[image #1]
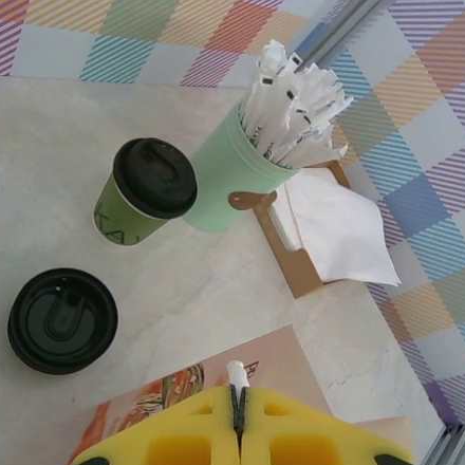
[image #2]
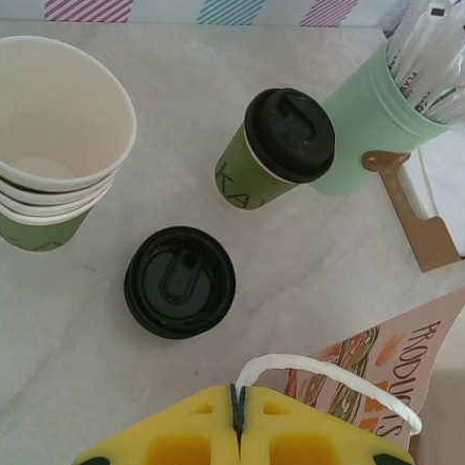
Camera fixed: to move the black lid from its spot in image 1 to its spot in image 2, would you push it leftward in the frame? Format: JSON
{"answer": "no"}
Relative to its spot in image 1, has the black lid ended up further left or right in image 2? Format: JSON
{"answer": "right"}
